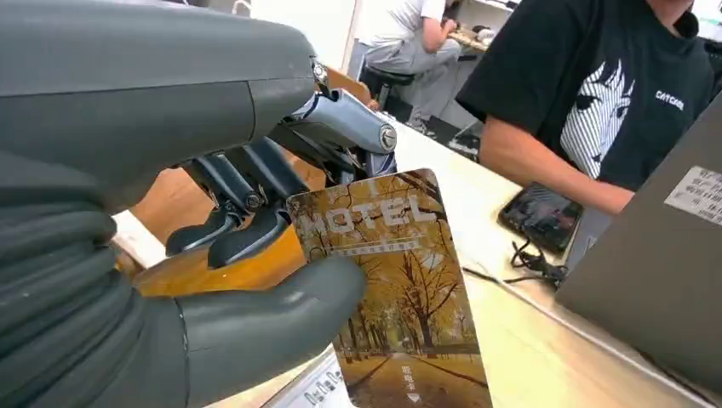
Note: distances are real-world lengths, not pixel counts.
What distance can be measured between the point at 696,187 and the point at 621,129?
0.421 meters

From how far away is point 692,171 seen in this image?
0.208 m

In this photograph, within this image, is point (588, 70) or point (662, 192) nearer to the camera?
point (662, 192)

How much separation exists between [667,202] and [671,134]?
47.4 cm

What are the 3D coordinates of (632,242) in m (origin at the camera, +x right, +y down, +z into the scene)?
(0.185, 0.026, 0.251)

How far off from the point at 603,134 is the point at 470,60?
83.77 inches

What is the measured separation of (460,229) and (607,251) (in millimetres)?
133

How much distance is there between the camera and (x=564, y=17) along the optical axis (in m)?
0.528

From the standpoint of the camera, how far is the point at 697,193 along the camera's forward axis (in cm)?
21.2

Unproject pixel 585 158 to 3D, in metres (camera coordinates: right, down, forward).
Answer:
(0.339, -0.074, 0.561)

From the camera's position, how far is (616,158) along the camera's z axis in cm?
57.3

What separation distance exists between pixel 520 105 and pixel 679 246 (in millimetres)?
377

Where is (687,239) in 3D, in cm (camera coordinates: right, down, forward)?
(20.3, 2.1, 22.8)

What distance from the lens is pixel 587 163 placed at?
0.562 meters

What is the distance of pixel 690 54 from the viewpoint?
22.28 inches

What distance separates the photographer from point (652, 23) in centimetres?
53.7

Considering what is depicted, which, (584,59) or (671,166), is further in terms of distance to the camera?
(584,59)

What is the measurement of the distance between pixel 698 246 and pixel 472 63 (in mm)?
2511

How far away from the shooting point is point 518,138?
568 millimetres

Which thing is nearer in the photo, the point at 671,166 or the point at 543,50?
the point at 671,166

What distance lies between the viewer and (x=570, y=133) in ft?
1.856
